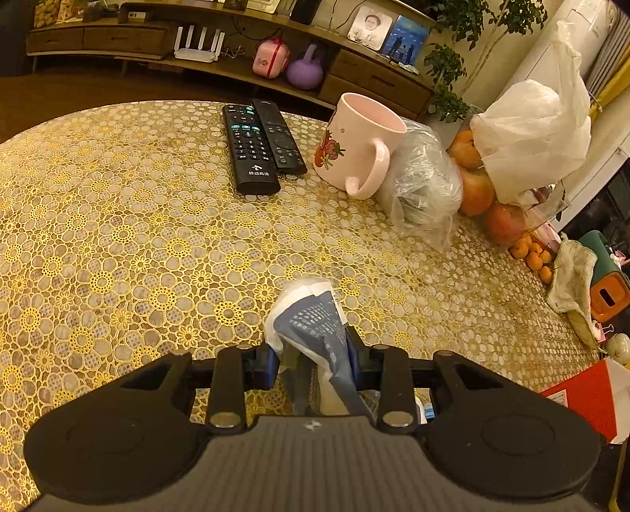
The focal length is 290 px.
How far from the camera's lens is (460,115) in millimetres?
1275

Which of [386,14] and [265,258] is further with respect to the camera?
[386,14]

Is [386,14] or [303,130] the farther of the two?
[386,14]

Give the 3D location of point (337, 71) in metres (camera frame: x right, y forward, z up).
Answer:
(0.118, 1.183, 0.901)

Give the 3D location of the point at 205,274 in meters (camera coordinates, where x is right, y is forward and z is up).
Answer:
(-0.080, 0.212, -0.009)

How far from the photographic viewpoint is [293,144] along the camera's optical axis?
33.2 centimetres

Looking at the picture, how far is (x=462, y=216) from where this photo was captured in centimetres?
43.1

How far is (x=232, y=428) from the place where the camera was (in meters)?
0.06

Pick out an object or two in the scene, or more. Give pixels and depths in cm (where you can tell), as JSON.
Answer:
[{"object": "white bag", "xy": [536, 134], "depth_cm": 25.4}, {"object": "pink mug", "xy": [358, 146], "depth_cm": 28.6}, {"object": "blue-and-white tissue pack", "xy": [311, 315], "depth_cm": 12.2}, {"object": "clear plastic bag", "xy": [425, 185]}]

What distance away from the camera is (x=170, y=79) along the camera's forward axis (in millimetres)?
1240

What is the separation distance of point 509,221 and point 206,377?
46.6 cm

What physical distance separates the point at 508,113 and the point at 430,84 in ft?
4.24

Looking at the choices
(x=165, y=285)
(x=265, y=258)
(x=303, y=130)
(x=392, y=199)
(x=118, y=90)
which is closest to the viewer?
(x=165, y=285)

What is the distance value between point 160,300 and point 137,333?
0.099 ft

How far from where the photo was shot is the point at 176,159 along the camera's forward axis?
270 mm

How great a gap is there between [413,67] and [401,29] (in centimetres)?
24.3

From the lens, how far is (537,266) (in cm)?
43.4

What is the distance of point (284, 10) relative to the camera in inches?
45.51
